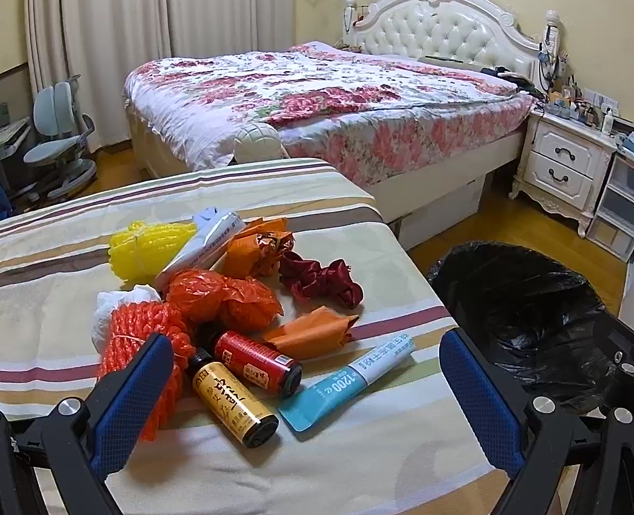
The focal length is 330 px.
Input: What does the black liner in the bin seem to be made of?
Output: It seems to be made of thin, shiny plastic.
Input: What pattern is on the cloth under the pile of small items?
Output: Coloured stripes
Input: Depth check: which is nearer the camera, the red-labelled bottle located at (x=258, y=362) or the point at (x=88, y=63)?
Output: red-labelled bottle located at (x=258, y=362)
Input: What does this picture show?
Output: A gripper faces a cloth-covered surface holding a pile of small bottles, tubes, wrappers and bundled cords, with a bed, a nightstand and a lined bin in the bedroom behind.
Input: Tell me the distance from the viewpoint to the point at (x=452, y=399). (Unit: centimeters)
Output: 17.9
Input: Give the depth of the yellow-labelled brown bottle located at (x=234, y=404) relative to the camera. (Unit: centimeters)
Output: 15.4
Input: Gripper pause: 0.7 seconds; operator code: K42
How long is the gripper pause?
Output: The gripper pause is 0.7 seconds.
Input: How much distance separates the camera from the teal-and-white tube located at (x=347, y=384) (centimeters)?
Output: 17.9
